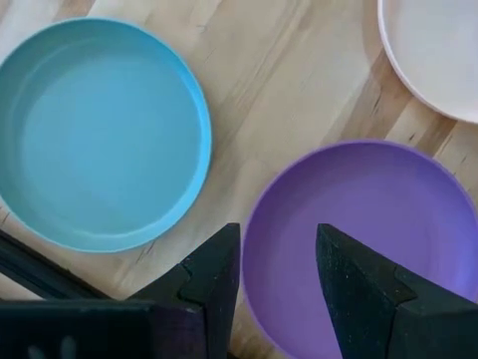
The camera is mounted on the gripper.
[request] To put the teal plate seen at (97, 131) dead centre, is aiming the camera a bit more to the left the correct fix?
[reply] Yes
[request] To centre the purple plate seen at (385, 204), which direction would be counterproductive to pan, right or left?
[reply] Left
